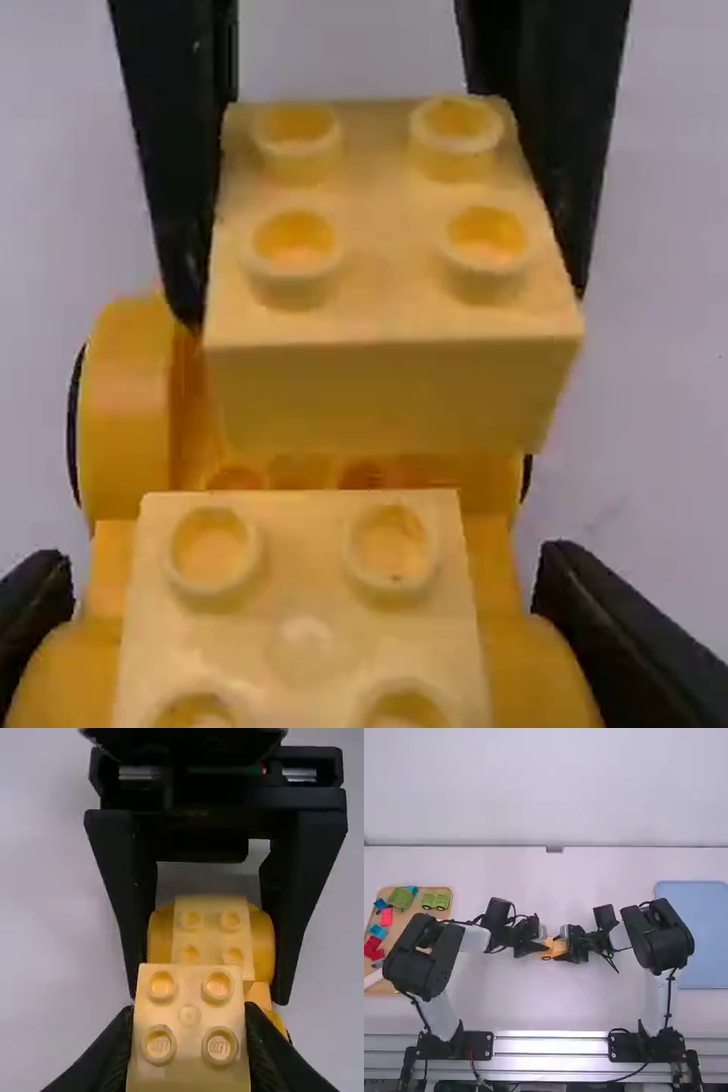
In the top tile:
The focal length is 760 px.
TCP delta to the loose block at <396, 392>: right: 0.7 cm, then up: 3.6 cm, then back: 1.0 cm
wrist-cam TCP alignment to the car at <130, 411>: left: 2.2 cm, then up: 2.3 cm
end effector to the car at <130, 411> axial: 0.6 cm
